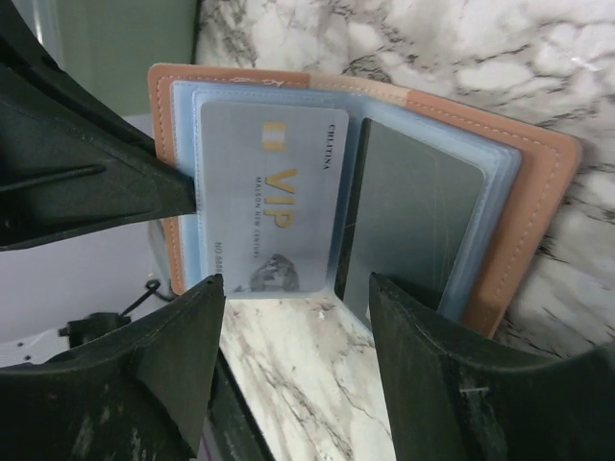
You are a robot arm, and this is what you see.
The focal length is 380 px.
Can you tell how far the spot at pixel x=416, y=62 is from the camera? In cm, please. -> Roughly 13.8 centimeters.
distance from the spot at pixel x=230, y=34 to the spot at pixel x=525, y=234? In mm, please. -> It's about 261 millimeters.
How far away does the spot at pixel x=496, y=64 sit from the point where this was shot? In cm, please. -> I'd say 11.3 centimeters.
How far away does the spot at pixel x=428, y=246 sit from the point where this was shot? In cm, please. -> 12.2 centimeters from the camera.
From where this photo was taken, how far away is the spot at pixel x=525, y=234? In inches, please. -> I'd estimate 4.0 inches.
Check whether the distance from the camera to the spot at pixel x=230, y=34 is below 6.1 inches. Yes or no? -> No
